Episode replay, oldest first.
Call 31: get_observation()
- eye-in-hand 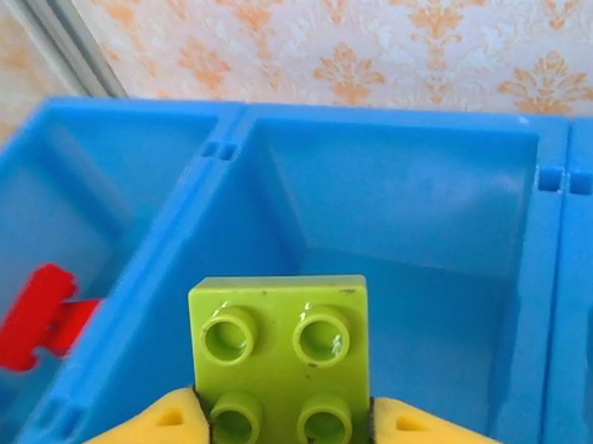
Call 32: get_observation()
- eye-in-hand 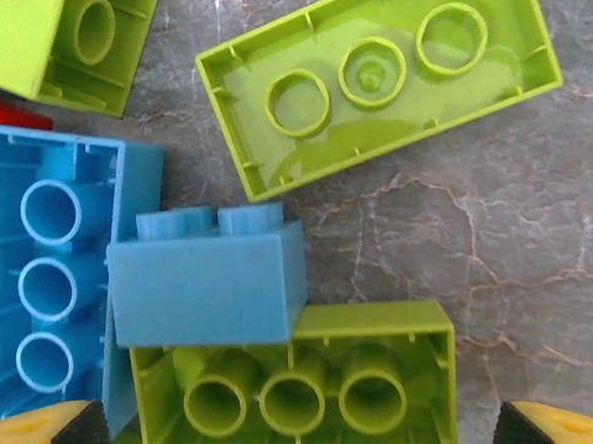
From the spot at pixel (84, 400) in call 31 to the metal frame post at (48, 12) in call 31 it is 41.0cm.
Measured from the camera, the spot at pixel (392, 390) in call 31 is 25.4cm away.
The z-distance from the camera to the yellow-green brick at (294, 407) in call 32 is 10.1cm.
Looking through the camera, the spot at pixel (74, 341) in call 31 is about 28.5cm away.
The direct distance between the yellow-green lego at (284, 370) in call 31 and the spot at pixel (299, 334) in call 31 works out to 0.8cm.
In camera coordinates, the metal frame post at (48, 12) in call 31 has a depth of 45.2cm.
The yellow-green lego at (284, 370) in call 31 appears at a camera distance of 8.4cm.
